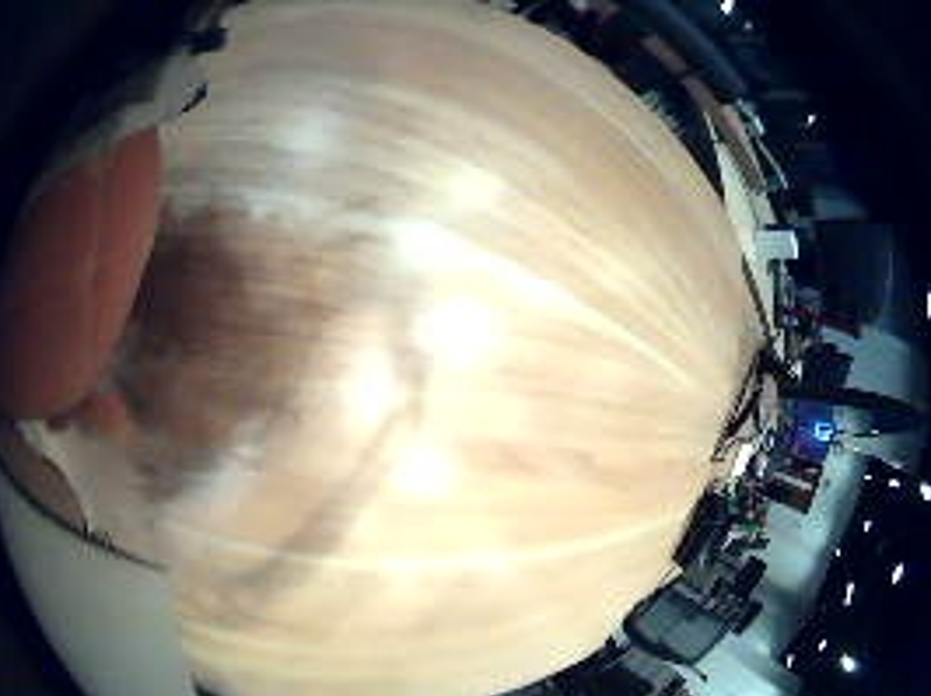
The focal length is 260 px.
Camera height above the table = 11.0cm
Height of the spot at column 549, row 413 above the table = 0.0cm
